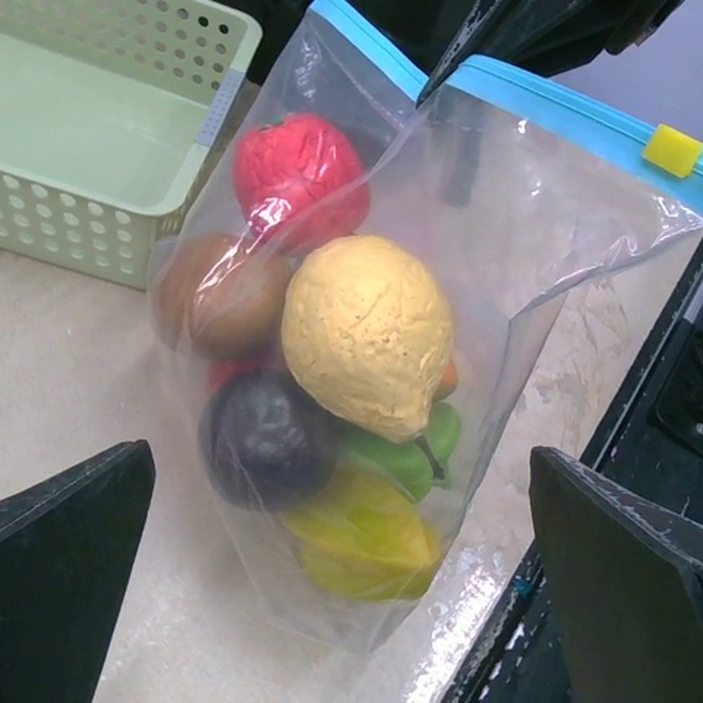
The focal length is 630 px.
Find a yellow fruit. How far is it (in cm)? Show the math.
Position in the image: (372, 552)
Edges: (321, 492), (409, 598)
Size in pixels = √((409 - 321)² + (598 - 492)²) = 138 px
Actual size ≈ 6.1 cm
Depth = focal length × actual size / size in pixels = 630 × 6.1 / 138 = 27.8 cm
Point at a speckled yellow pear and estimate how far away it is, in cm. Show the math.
Position in the image: (368, 314)
Edges: (331, 411), (406, 251)
Size in pixels = √((406 - 331)² + (411 - 251)²) = 177 px
Actual size ≈ 7.1 cm
Depth = focal length × actual size / size in pixels = 630 × 7.1 / 177 = 25.3 cm
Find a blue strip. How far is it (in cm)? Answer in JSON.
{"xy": [609, 132], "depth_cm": 18.4}
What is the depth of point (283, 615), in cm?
30.8
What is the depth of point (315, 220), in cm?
27.6
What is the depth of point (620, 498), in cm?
10.7
